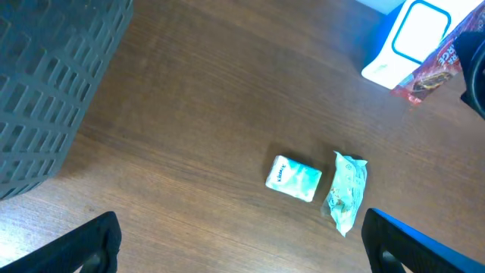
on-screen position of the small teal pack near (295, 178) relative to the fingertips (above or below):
above
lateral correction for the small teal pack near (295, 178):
right
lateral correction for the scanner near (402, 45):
right
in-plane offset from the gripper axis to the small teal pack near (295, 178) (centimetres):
right 8.1, down 15.5
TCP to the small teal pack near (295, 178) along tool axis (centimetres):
24.6
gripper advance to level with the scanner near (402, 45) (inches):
13.7
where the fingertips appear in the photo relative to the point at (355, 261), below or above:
above
